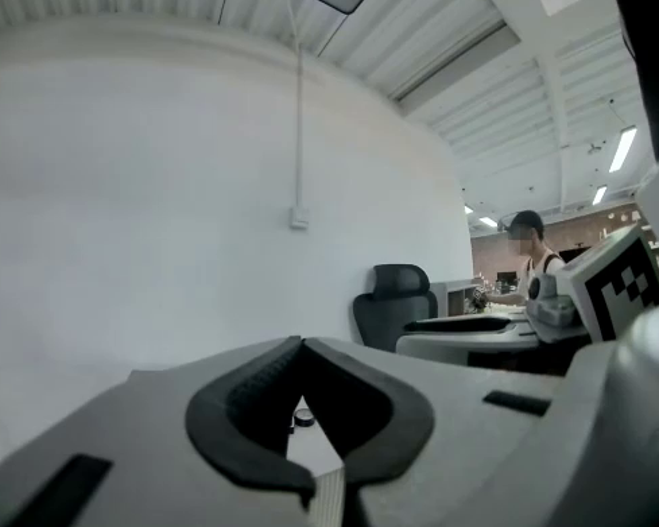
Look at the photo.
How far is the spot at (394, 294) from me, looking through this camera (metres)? Depth: 1.033 m.
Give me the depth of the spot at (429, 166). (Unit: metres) 1.719 m from the camera.
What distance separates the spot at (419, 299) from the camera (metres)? About 1.101 m from the camera.
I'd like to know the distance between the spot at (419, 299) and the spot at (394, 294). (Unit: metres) Close to 0.188 m.
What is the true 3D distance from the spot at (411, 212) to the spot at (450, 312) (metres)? I get 0.774 m.
